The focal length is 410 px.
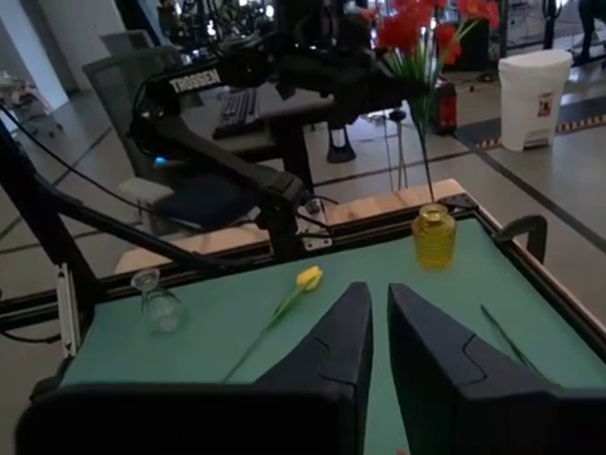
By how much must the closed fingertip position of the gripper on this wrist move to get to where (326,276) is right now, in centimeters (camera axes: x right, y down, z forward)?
(2.1, 6.6, 60.8)

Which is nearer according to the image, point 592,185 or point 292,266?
point 292,266

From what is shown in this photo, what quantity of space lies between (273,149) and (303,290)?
2.065 ft

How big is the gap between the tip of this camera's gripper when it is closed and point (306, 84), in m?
0.51

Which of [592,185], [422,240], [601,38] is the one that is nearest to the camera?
[422,240]

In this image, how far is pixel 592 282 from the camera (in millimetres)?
1706

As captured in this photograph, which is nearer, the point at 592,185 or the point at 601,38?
the point at 592,185

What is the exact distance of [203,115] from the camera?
1457 millimetres

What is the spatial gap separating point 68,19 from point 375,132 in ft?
14.43

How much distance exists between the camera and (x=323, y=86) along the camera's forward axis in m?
0.56

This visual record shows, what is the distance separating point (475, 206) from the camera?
78.2 cm

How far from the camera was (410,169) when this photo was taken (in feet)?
9.74

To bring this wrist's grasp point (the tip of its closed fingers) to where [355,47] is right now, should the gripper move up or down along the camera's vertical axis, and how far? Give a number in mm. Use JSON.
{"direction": "up", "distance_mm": 251}

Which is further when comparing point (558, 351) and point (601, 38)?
point (601, 38)

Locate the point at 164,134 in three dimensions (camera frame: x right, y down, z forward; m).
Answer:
(-0.224, -0.152, 0.694)

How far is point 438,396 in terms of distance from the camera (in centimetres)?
6.9

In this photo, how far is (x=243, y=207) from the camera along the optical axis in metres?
1.64

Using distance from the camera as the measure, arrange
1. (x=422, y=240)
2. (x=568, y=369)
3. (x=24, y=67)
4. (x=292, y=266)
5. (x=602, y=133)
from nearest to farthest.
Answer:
(x=568, y=369) < (x=422, y=240) < (x=292, y=266) < (x=602, y=133) < (x=24, y=67)

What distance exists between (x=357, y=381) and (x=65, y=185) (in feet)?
14.27

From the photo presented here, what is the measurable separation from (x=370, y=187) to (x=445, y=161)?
63.3cm

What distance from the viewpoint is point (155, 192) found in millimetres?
1607

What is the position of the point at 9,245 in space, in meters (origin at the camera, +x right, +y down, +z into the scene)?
(-2.063, 0.130, 3.085)

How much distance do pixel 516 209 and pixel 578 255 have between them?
0.50 m

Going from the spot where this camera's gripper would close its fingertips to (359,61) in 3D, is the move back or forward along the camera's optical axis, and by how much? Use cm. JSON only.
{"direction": "forward", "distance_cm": 41.9}

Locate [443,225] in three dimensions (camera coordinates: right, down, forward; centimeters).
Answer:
(22.9, -0.3, 64.7)

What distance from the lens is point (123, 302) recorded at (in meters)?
0.76

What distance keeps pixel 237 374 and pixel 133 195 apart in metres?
1.23
